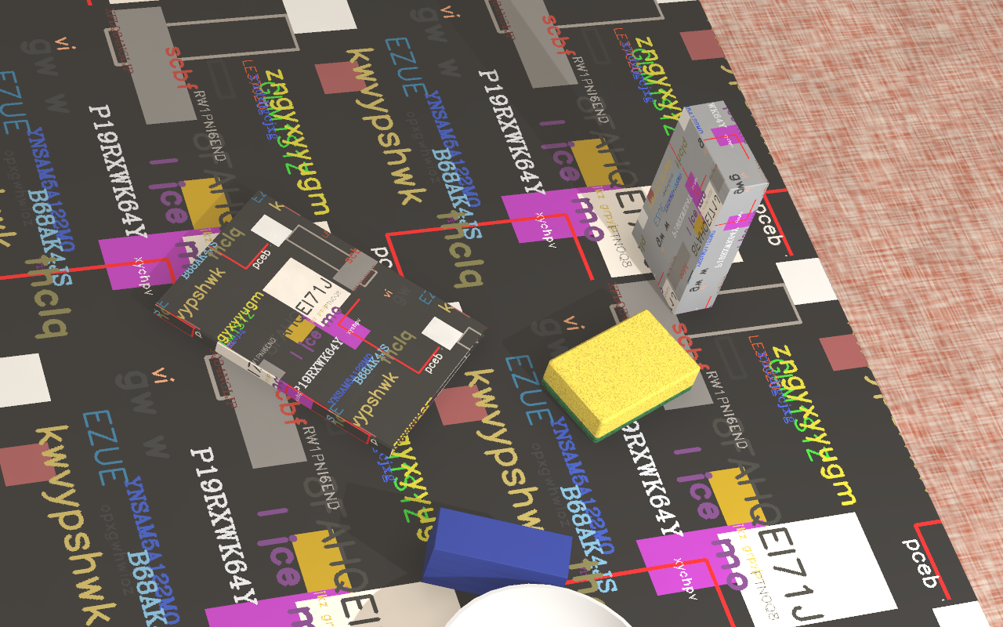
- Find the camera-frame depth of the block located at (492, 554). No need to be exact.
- I'd say 208 cm.
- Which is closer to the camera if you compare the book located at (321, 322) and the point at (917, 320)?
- That's the book located at (321, 322).
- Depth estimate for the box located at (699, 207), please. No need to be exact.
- The depth is 225 cm.
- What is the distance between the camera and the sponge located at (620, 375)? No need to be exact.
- That's 223 cm.
